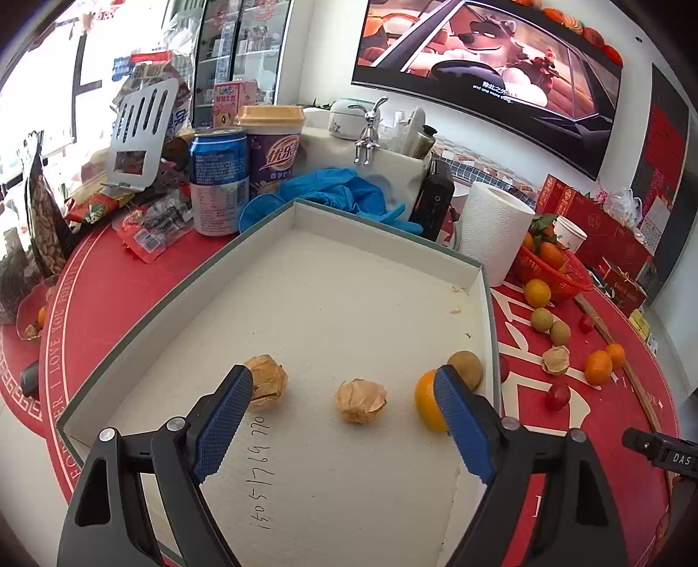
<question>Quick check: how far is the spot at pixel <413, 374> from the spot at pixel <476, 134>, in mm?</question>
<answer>1887 mm or so.</answer>
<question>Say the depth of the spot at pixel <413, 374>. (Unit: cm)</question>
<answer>17.2 cm, roughly.</answer>
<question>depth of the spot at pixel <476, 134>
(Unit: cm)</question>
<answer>Around 139.4 cm.</answer>
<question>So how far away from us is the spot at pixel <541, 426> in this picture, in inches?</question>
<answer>The camera is 5.8 in from the spot at pixel <541, 426>.</answer>
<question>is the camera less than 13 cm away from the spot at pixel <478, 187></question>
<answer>no</answer>
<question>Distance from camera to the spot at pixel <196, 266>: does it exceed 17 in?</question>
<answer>no</answer>
